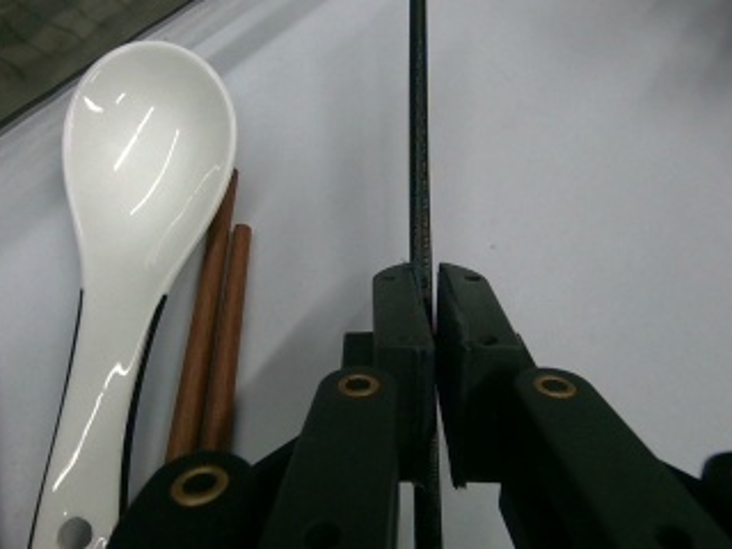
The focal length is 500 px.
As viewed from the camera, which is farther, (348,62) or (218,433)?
(348,62)

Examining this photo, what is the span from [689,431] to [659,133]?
10.4 centimetres

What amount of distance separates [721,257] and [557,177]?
5.7cm

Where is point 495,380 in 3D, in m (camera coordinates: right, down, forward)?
(0.020, 0.016, 0.075)

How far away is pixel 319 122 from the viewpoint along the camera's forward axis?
0.157 metres

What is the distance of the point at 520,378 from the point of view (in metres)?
0.071

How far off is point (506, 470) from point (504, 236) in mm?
85

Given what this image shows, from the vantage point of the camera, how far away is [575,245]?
0.148m

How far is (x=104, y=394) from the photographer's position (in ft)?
0.339

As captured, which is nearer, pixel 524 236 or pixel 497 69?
pixel 524 236

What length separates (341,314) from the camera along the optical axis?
0.130 metres

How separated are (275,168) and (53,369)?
7.7 centimetres

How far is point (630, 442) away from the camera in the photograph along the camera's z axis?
0.057 metres

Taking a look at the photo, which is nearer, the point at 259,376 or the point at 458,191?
the point at 259,376

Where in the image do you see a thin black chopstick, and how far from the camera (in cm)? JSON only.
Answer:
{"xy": [419, 126], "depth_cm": 11.8}

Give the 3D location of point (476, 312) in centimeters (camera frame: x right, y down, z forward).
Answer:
(1.9, 0.6, 8.5)

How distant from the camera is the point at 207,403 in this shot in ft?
0.377

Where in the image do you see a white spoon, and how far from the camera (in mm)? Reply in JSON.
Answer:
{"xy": [142, 186], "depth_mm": 124}

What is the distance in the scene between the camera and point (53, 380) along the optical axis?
0.381 ft
